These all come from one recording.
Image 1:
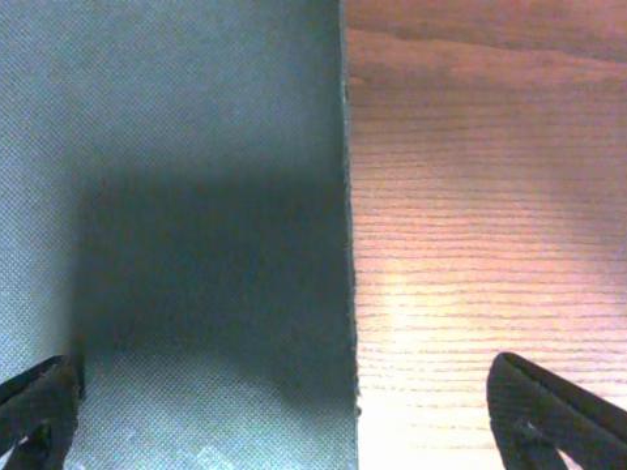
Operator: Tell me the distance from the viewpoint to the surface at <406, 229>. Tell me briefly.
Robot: The camera is 19.3 cm from the surface at <406, 229>.
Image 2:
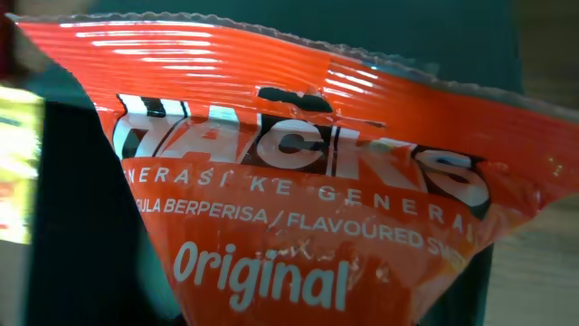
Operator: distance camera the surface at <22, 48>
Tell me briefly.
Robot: About 24.6 cm.
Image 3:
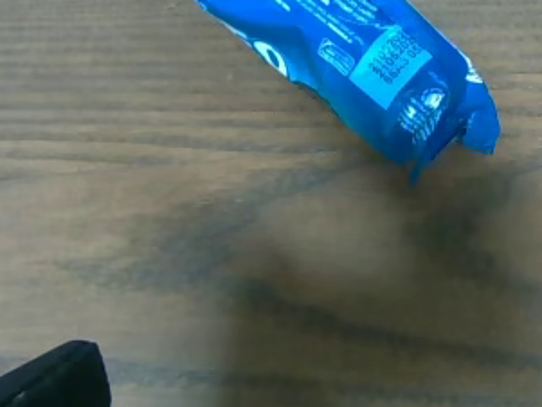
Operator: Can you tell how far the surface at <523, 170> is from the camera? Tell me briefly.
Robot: 19.8 cm, roughly.
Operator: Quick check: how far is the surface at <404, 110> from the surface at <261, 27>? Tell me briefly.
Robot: roughly 6.3 cm
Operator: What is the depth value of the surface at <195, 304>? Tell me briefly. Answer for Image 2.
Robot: About 6.3 cm.
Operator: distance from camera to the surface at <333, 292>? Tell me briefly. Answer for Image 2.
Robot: About 6.6 cm.
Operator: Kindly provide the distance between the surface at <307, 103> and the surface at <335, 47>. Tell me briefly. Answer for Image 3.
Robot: I'd say 4.1 cm.
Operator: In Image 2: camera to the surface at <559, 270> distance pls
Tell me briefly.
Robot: Close to 15.3 cm.
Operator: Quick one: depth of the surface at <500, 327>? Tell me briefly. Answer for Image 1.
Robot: The surface at <500, 327> sits about 20.1 cm away.
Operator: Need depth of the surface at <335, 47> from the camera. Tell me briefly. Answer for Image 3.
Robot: Looks like 18.4 cm.
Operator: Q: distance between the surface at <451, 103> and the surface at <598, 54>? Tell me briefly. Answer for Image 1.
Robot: 7.0 cm
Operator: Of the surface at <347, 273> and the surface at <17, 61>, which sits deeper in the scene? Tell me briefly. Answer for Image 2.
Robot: The surface at <17, 61> is more distant.
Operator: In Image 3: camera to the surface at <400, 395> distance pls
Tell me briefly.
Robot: Approximately 18.4 cm.
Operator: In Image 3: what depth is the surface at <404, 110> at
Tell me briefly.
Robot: The depth is 17.3 cm.
